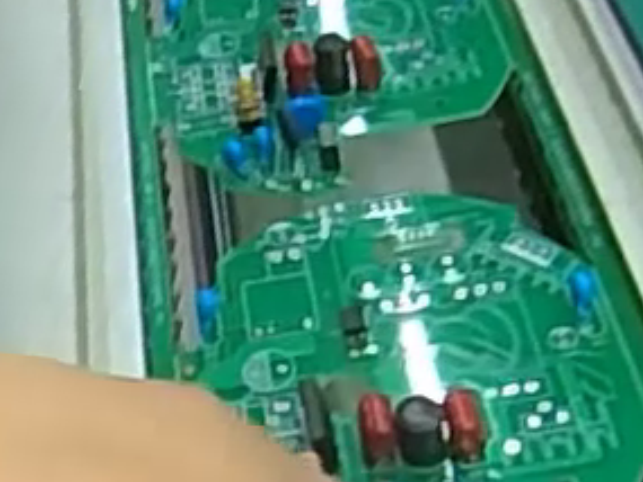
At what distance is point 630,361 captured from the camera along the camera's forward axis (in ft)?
0.862

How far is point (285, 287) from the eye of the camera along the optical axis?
11.20 inches

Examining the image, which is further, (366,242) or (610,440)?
(366,242)

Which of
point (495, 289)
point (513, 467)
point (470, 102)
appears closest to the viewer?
point (513, 467)

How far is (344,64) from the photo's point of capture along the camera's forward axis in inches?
12.58

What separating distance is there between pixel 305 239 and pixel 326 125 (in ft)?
0.095

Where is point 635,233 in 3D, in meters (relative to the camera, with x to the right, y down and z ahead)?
(0.061, -0.002, 0.279)

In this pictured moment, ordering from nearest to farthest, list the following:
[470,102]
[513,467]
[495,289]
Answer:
[513,467]
[495,289]
[470,102]

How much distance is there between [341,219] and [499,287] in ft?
0.125

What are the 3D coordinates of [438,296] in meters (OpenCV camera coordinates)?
(0.023, 0.011, 0.281)

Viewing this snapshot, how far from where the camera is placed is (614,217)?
282mm

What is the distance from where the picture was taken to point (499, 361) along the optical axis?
10.52 inches

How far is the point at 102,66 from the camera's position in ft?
1.379

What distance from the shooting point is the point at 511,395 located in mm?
260

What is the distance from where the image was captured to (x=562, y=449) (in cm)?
25.2

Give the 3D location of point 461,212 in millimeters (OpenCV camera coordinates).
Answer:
(29, -6, 291)

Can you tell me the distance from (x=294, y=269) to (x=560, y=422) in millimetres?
64

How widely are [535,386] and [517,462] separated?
0.017 meters

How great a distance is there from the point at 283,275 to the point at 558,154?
0.066 metres

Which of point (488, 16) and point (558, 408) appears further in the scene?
point (488, 16)

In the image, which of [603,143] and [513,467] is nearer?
[513,467]

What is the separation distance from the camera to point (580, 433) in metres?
0.253

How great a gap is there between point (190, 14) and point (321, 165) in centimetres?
7.0
